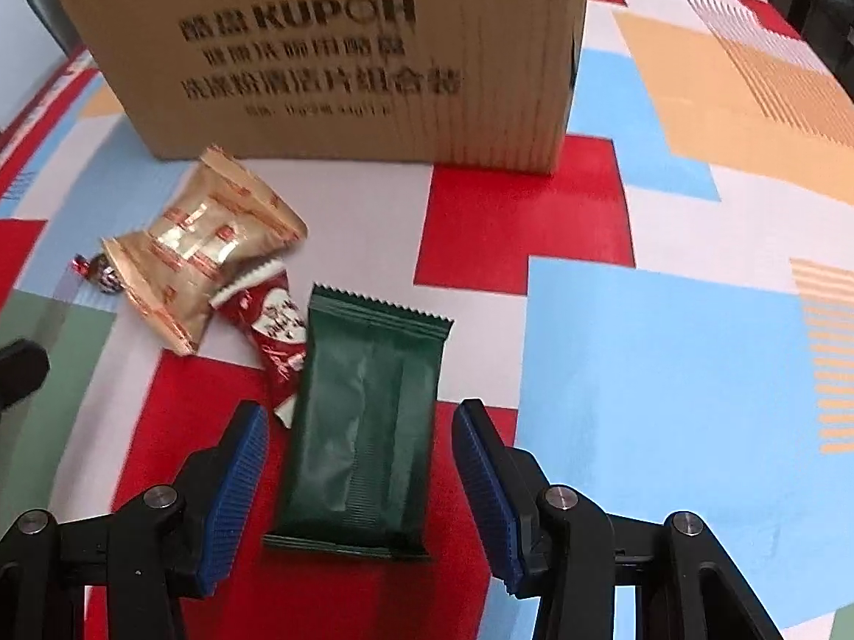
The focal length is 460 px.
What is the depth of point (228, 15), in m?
0.16
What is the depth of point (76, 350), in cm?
20.0
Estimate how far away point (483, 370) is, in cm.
16.2
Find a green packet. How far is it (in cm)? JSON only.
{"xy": [362, 426], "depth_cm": 13.7}
